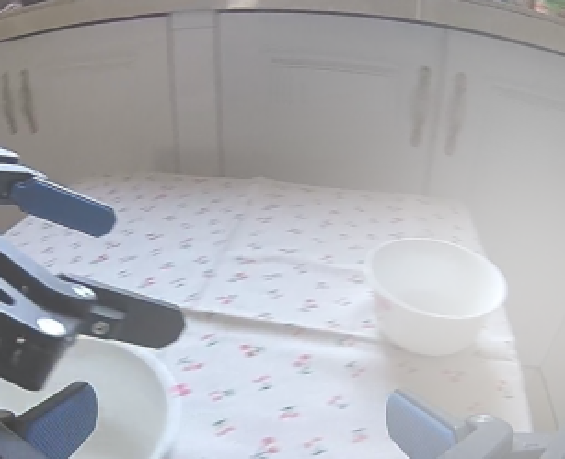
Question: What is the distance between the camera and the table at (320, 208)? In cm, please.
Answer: about 54.5 centimeters

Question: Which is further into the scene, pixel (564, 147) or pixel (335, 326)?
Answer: pixel (564, 147)

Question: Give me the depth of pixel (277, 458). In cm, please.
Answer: about 24.2 centimeters

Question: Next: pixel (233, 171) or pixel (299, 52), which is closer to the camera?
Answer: pixel (299, 52)

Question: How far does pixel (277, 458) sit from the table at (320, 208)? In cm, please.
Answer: about 34.6 centimeters

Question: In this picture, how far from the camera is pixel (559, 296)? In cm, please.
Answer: about 82.5 centimeters

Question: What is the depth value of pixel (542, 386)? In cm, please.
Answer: about 88.7 centimeters

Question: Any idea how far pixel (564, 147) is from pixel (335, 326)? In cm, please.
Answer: about 62.4 centimeters

